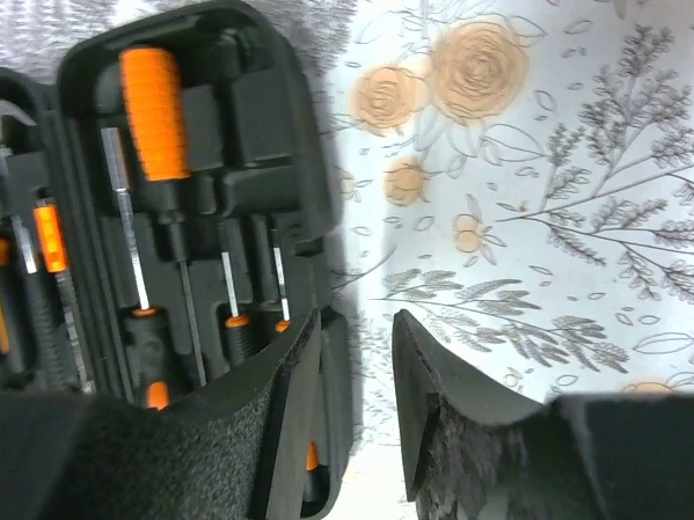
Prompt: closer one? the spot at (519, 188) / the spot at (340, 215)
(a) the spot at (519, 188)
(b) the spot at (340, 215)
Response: (a)

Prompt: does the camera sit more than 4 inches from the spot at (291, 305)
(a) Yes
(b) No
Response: (a)

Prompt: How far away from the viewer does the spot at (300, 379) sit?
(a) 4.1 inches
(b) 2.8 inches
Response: (a)

